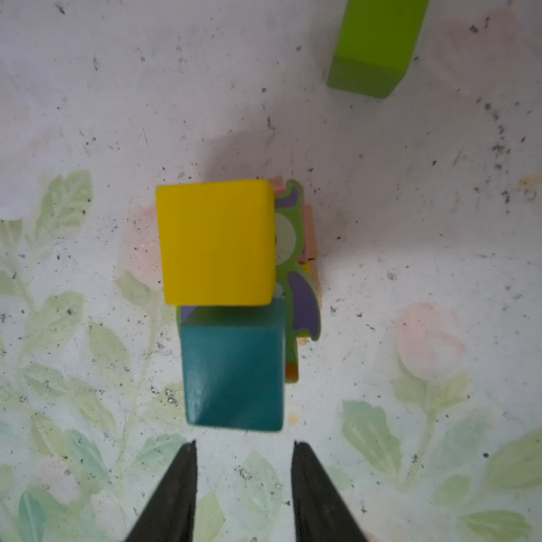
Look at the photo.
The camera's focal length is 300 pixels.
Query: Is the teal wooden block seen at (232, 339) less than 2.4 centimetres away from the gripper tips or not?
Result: No
